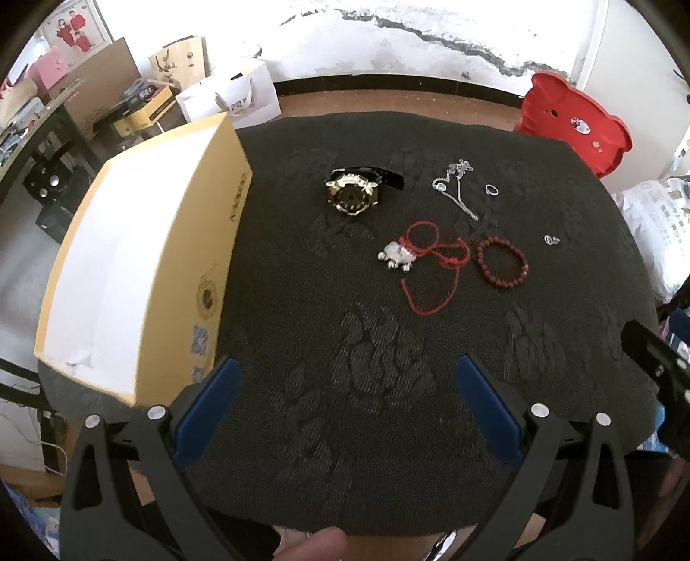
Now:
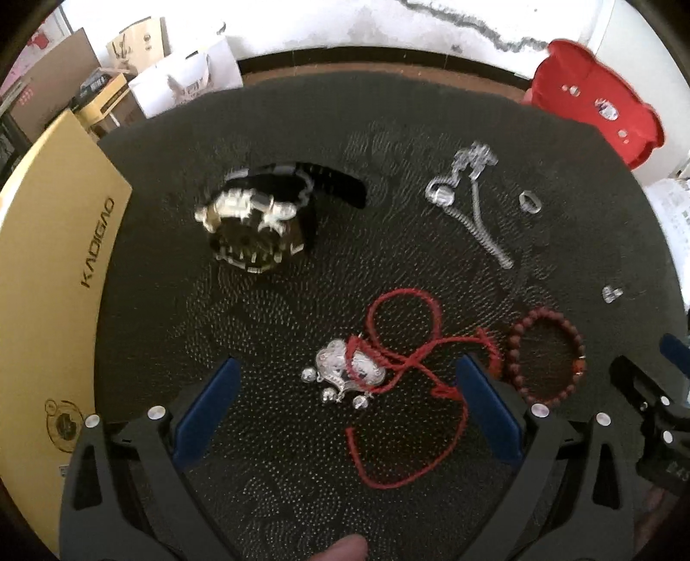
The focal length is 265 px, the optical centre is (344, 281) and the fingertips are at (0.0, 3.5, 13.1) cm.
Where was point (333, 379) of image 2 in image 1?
[393, 258]
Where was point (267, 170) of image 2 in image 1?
[355, 169]
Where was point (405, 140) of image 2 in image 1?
[422, 156]
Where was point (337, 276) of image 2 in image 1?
[391, 217]
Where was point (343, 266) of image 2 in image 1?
[394, 213]
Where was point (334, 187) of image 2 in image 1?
[387, 180]
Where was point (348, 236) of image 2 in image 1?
[395, 201]
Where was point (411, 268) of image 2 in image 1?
[425, 216]
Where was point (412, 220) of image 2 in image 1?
[425, 196]
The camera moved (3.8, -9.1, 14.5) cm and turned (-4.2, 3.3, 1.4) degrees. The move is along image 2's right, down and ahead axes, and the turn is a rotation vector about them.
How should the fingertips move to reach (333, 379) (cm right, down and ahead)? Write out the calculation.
Match in image 1: (393, 258)
Lens distortion: small
Corrected for the turn = (393, 258) rotated by (4.2, -3.3, -1.4) degrees = (377, 238)
Parallax in y = 238 - 379 = -141 px
Pixels from centre = 238 - 281 = -43 px
Depth = (focal length * move down - pixels from centre * move ahead) / parallax = (265 * (-9.1) - (-43) * 14.5) / (-141) = (-2411.5 - (-623.5)) / (-141) = -1788 / (-141) = 12.7 cm
Right of the camera ~ -0.6 cm
Down from the camera ~ 5.0 cm
From the fingertips = (right, down, depth) - fingertips = (-0.6, 5.0, 12.7) - (0.0, 3.5, 13.1) = (-0.6, 1.5, -0.4) cm
If I closed now, would that point be between the fingertips? maybe
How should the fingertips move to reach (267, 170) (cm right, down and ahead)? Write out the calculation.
Match in image 1: (355, 169)
Lens distortion: too large to triangulate
Depth by eye ~ 14.1 cm
Right of the camera ~ -4.6 cm
Down from the camera ~ -6.5 cm
From the fingertips = (right, down, depth) - fingertips = (-4.6, -6.5, 14.1) - (0.0, 3.5, 13.1) = (-4.6, -10.0, 1.0) cm
If I closed now, would that point be between the fingertips? no
